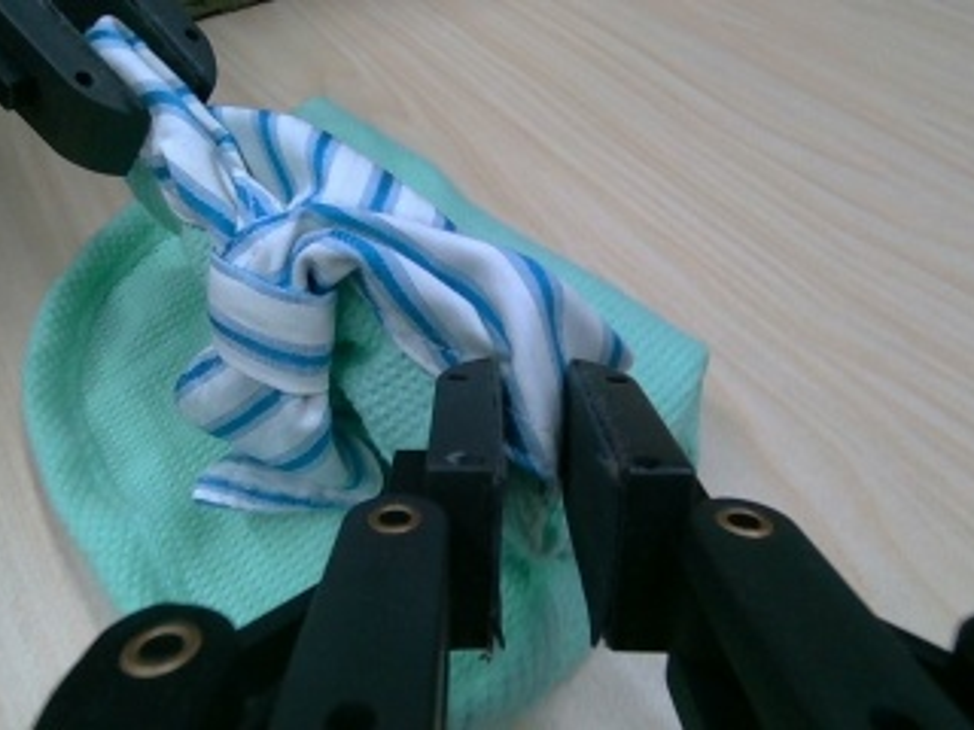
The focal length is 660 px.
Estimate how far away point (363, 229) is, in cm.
9.6
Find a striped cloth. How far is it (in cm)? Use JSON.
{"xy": [311, 217], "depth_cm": 9.6}
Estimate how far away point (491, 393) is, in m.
0.086
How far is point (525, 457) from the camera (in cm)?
9.3
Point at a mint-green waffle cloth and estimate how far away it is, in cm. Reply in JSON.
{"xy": [178, 552], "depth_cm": 12.9}
